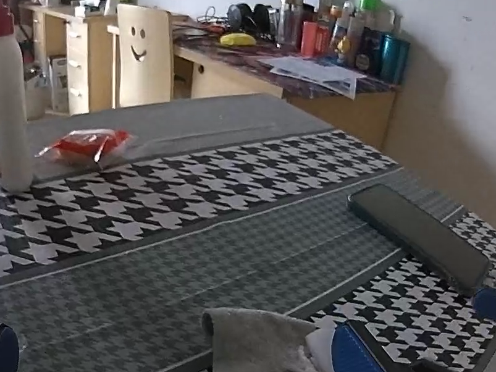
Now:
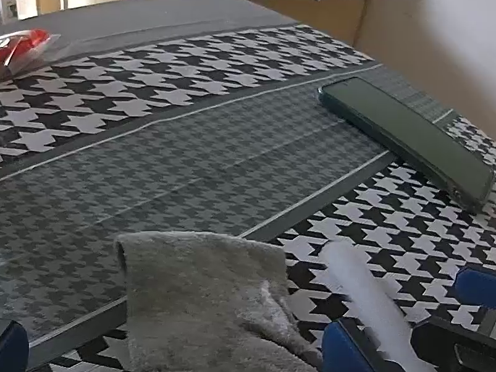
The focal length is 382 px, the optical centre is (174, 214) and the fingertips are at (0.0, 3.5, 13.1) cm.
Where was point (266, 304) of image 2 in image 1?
[301, 360]
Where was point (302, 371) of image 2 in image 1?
out of view
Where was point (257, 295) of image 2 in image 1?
[295, 354]
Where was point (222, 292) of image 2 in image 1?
[272, 350]
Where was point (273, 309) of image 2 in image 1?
[306, 363]
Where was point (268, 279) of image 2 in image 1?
[303, 344]
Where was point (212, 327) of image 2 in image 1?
[266, 370]
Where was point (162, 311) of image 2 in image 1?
[235, 359]
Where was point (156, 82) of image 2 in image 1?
[219, 187]
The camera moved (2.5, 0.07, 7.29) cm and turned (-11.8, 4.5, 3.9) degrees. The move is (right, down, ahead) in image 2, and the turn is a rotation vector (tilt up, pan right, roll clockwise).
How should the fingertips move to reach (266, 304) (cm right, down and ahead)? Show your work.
Match in image 1: (301, 360)
Lens distortion: too large to triangulate
Depth: about 14.2 cm
Right of the camera: about 3.6 cm
Down from the camera: about 3.5 cm
From the fingertips = (right, down, depth) - fingertips = (3.6, 3.5, 14.2) - (0.0, 3.5, 13.1) = (3.6, 0.0, 1.1) cm
Between the fingers? maybe
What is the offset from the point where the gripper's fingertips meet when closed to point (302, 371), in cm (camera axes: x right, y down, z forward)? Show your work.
Match in image 1: out of view, so can't triangulate
Depth: about 11.3 cm
Right of the camera: about 4.2 cm
Down from the camera: about 5.2 cm
From the fingertips = (right, down, depth) - fingertips = (4.2, 5.2, 11.3) - (0.0, 3.5, 13.1) = (4.2, 1.7, -1.8) cm
Between the fingers? maybe
